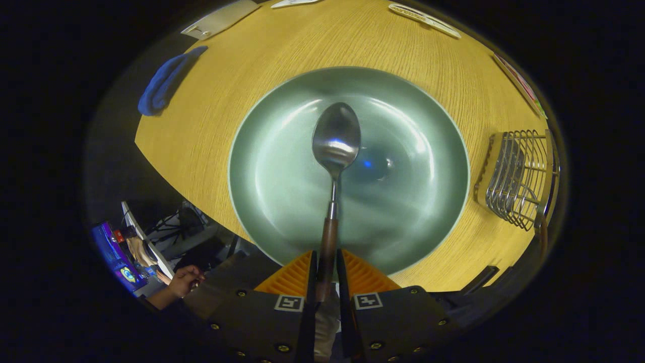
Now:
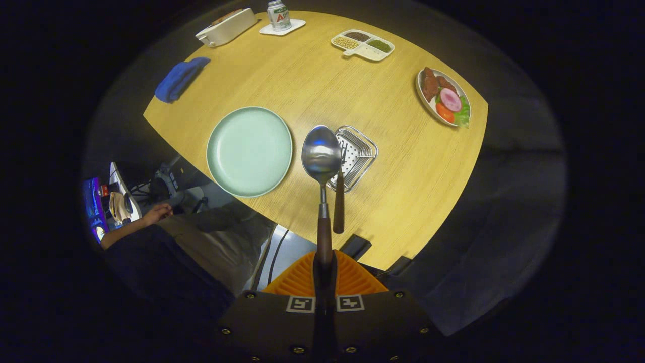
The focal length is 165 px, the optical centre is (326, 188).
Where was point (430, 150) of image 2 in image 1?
out of view
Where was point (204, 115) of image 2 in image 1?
[210, 115]
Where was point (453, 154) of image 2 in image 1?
out of view
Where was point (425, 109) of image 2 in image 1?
out of view
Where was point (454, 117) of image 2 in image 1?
out of view
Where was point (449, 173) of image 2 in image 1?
out of view
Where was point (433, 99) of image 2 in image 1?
out of view
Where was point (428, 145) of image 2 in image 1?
out of view
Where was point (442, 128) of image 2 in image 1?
out of view
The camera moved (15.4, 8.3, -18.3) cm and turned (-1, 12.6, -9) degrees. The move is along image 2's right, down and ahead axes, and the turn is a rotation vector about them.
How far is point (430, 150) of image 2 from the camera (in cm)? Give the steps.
In image 1: out of view, so can't triangulate
Depth ≈ 33.4 cm
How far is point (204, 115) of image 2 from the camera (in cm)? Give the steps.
In image 1: (210, 115)
Lens distortion: too large to triangulate
Depth ≈ 30.4 cm
